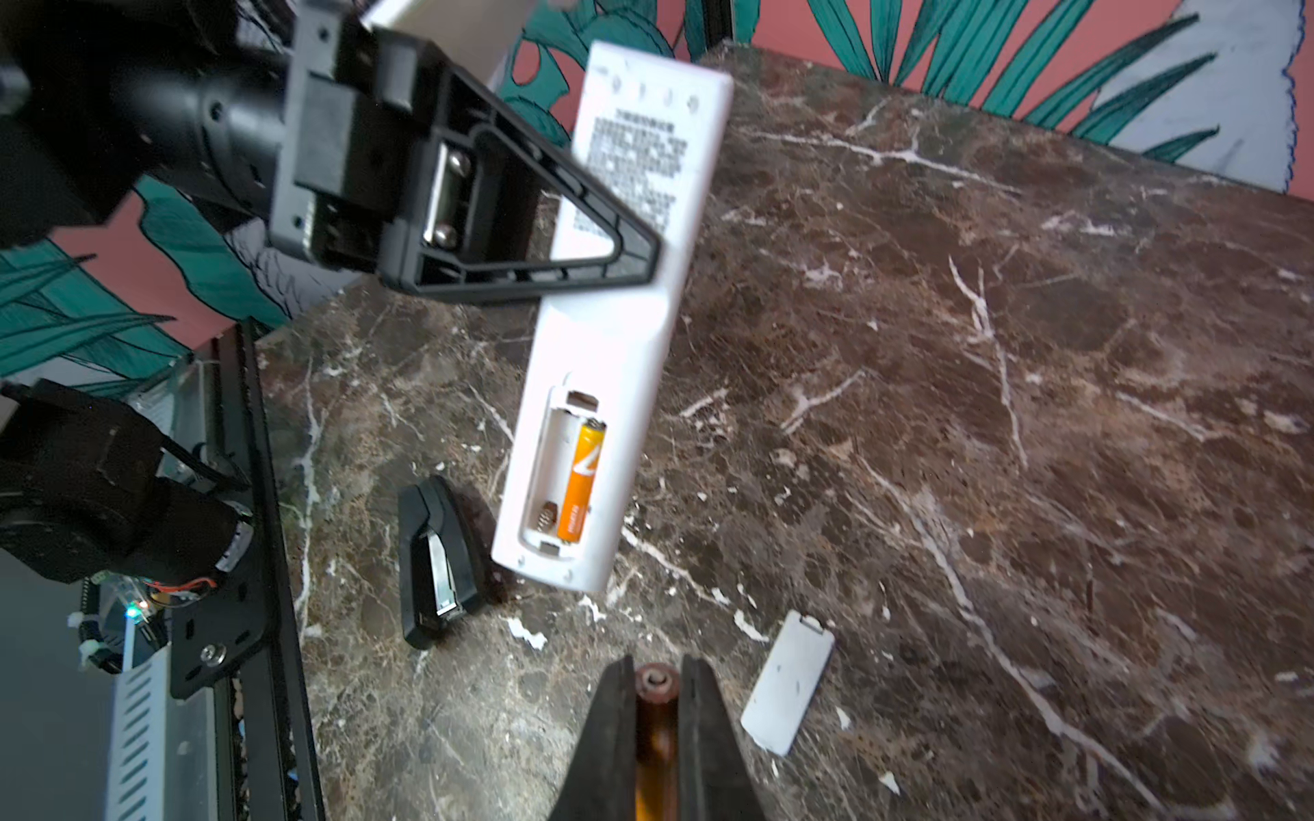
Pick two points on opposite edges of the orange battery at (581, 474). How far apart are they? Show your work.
Physical span ≈ 4.5 cm
Edges: (566, 541), (595, 419)
Span in pixels = √((595 − 566)² + (541 − 419)²) = 125 px
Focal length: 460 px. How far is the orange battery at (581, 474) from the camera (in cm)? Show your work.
Depth = focal length × physical span / span in pixels = 460 × 4.5 / 125 = 16.6 cm
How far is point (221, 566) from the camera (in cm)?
34.4
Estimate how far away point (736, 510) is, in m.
0.293
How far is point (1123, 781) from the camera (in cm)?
19.3
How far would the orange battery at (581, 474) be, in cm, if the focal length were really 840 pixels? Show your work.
Depth = focal length × physical span / span in pixels = 840 × 4.5 / 125 = 30.2 cm
